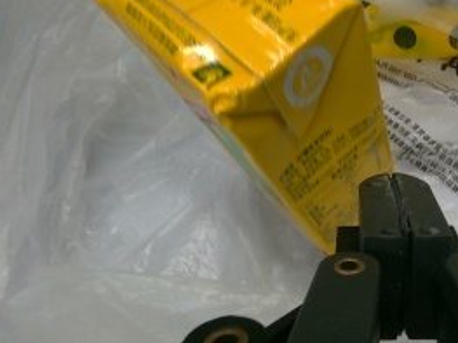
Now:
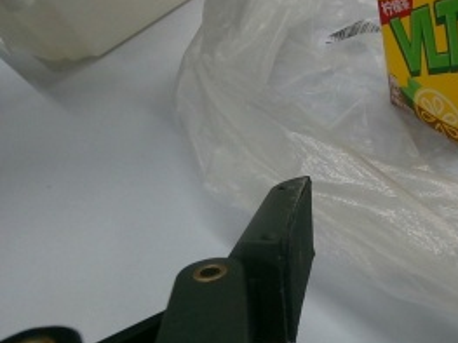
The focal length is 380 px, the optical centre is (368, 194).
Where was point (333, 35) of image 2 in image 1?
hidden
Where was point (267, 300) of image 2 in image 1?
on the gripper
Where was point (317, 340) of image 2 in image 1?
out of view
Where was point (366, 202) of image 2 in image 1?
hidden
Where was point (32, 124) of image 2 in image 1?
out of view
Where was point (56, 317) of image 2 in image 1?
out of view
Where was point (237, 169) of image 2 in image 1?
[73, 288]
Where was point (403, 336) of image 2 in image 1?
out of view
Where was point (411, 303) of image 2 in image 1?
out of view
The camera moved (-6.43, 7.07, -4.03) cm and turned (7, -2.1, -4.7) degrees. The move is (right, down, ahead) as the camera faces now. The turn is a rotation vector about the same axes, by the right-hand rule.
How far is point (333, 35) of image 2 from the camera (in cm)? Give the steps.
In image 1: hidden, so can't triangulate
Estimated depth ≈ 27.8 cm
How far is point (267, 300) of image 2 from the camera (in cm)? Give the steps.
In image 1: it moves with the camera, so can't triangulate
Estimated depth ≈ 7.5 cm
